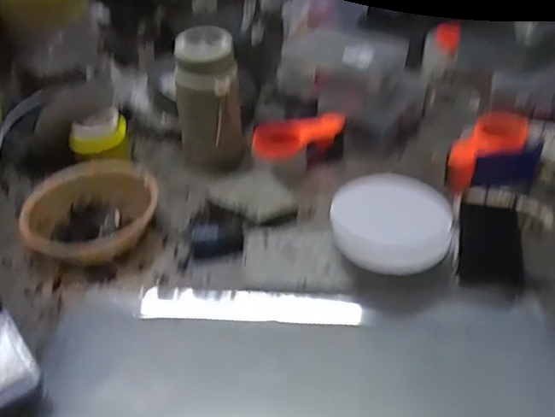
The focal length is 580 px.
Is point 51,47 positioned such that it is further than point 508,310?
Yes

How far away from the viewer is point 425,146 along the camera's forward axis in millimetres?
1007

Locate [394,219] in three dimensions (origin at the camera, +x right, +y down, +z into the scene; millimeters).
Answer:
(143, 13, 710)

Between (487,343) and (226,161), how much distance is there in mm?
492

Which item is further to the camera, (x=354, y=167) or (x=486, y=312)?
(x=354, y=167)

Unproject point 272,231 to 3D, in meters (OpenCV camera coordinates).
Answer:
(-0.006, 0.032, 0.786)

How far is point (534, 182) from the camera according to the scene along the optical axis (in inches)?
36.17

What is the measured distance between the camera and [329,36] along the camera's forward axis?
3.073 ft

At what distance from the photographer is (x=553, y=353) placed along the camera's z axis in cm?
64.3

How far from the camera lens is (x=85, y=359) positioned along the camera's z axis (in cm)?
65.8

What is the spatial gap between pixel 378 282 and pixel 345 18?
81.8 cm

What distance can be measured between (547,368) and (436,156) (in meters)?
0.446

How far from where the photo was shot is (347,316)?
0.691m

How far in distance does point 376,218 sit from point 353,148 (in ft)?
0.949

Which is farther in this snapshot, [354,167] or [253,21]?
[253,21]

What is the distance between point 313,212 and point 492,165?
0.299 m

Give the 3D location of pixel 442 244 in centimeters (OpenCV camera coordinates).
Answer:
(19.8, 4.3, 69.2)

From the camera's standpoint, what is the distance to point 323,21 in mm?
1378

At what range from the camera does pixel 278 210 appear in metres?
0.841

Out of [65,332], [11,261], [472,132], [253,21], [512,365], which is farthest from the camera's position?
[253,21]

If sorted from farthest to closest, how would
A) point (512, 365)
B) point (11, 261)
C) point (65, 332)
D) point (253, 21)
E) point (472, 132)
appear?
point (253, 21) → point (472, 132) → point (11, 261) → point (65, 332) → point (512, 365)

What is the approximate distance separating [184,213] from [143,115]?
0.271 metres

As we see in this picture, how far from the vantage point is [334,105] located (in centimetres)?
97.2
